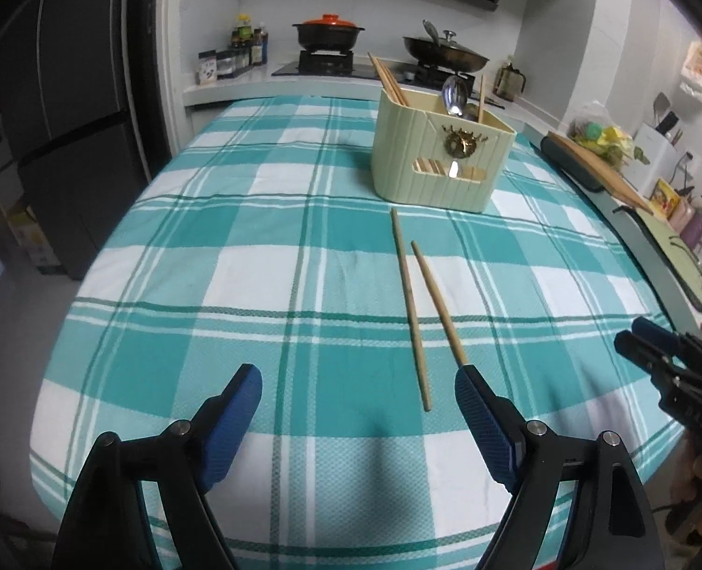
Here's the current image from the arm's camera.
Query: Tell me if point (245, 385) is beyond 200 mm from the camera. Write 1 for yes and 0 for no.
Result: 0
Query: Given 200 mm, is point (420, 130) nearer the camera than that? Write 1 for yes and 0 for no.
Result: 0
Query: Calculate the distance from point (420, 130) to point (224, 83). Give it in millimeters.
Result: The 3D distance between point (420, 130) and point (224, 83) comes to 686 mm.
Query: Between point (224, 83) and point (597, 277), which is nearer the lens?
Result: Of point (597, 277) and point (224, 83), the shallower in depth is point (597, 277).
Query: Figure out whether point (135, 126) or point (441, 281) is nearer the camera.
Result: Of point (135, 126) and point (441, 281), the one nearer the lens is point (441, 281).
